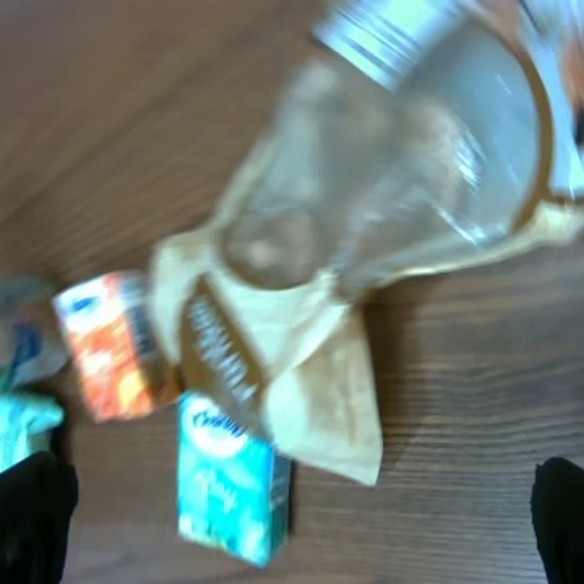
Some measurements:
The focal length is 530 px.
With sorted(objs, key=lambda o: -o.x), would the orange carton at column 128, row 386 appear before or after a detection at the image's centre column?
after
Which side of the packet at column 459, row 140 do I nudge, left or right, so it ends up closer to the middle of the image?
right
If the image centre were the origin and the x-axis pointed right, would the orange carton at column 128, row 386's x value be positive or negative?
negative
